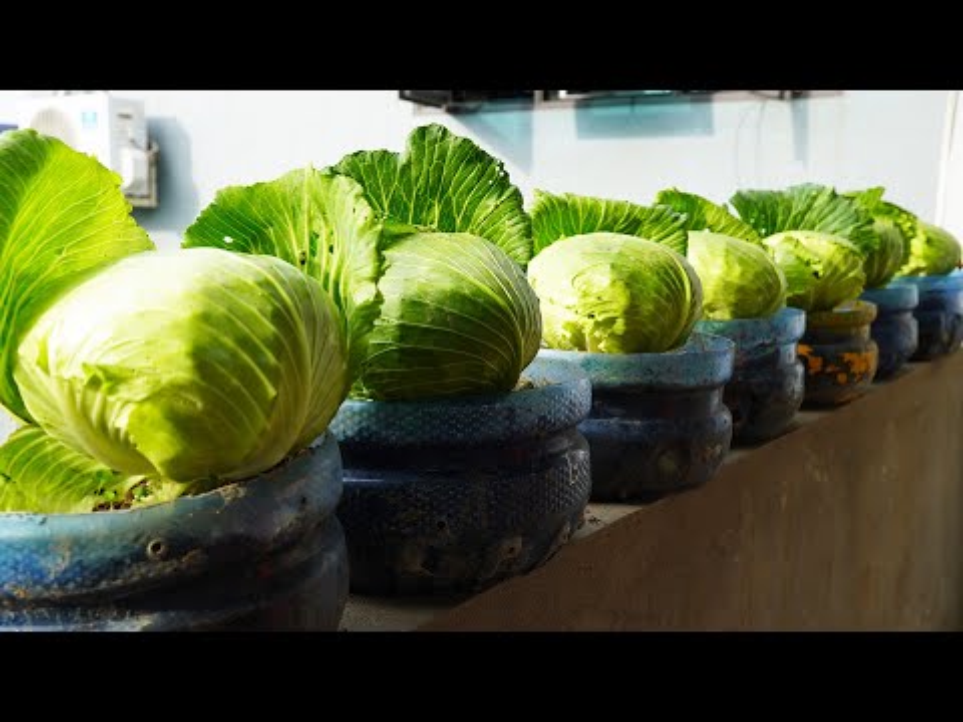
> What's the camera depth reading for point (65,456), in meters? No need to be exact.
1.1 m
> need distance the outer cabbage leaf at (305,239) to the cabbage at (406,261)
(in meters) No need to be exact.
0.1 m
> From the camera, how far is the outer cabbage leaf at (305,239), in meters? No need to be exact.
1.2 m
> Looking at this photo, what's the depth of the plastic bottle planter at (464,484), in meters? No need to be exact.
1.2 m
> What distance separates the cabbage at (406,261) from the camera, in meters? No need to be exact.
1.3 m
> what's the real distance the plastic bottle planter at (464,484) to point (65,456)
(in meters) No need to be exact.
0.3 m
